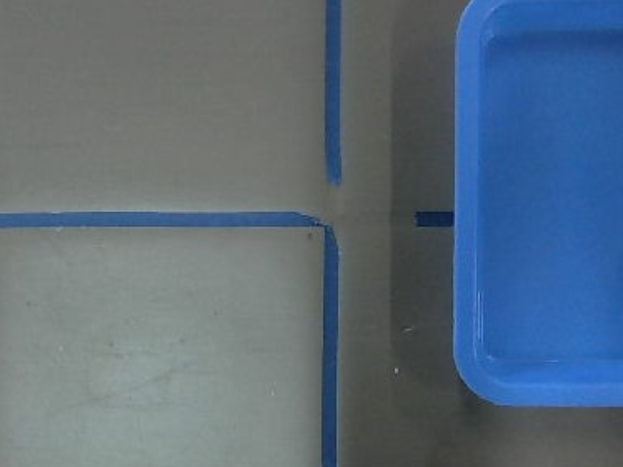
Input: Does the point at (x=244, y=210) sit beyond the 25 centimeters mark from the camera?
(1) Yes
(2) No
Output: (1) Yes
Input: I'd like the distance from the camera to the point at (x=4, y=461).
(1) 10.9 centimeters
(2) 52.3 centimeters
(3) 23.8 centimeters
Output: (2) 52.3 centimeters
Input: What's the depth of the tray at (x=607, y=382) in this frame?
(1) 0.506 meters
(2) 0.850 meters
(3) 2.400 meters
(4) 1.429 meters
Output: (1) 0.506 meters
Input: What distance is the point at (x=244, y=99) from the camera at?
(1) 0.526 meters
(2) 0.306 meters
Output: (1) 0.526 meters
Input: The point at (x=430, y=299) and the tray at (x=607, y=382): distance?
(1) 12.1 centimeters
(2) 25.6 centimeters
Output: (1) 12.1 centimeters
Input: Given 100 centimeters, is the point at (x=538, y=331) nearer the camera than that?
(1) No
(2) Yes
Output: (2) Yes
